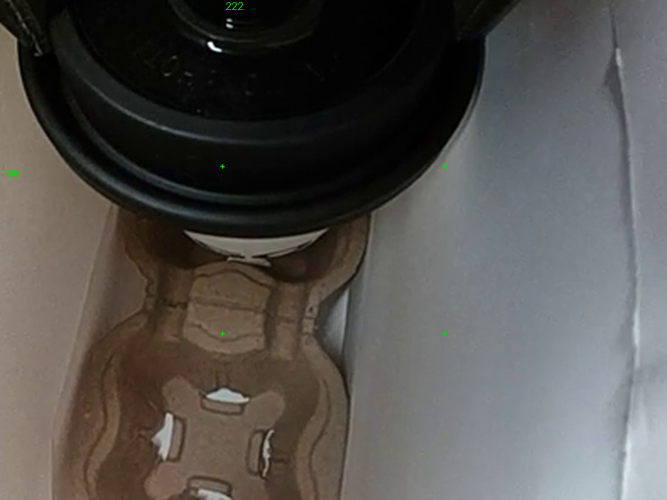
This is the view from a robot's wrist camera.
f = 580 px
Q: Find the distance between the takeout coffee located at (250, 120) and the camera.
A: 8.0 cm
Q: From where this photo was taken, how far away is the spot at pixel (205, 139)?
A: 7.9 cm
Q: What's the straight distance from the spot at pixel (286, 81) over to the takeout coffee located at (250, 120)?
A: 0.9 cm
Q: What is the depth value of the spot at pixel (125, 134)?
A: 8.2 cm
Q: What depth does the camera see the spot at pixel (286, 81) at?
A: 8.3 cm
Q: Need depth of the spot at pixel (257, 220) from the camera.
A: 8.8 cm
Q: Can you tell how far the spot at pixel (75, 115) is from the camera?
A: 8.7 cm
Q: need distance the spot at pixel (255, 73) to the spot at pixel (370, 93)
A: 1.7 cm
